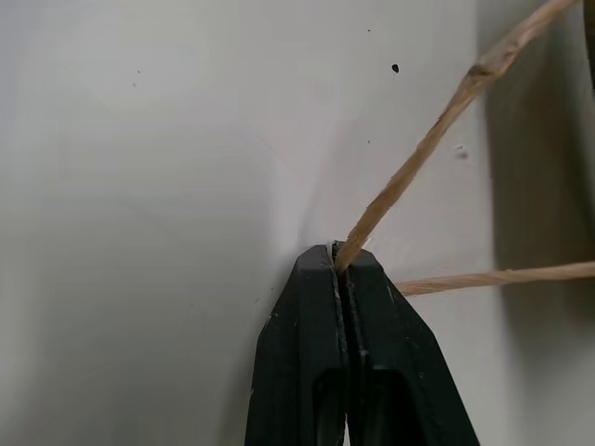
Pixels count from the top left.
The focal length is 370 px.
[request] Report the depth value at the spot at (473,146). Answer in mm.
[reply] 122 mm.
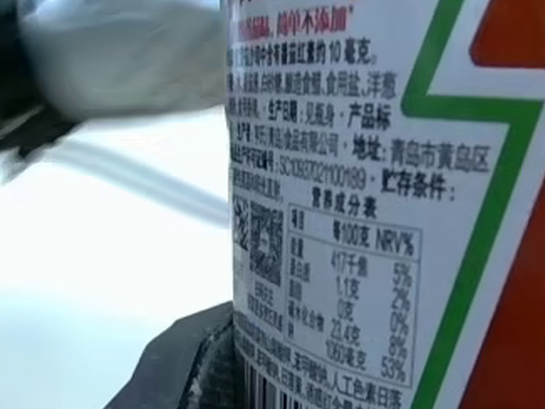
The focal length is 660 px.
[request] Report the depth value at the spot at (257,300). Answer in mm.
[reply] 71 mm.
